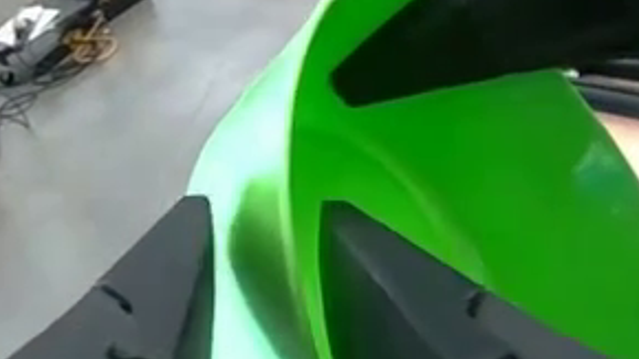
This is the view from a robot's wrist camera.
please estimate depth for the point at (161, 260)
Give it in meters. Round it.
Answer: around 0.08 m
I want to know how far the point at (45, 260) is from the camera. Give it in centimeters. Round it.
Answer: around 210 cm
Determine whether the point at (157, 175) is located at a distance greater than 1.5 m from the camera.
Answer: yes
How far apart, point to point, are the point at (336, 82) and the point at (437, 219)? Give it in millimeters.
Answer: around 50 mm
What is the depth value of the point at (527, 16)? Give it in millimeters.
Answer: around 162 mm
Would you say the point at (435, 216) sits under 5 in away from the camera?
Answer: no
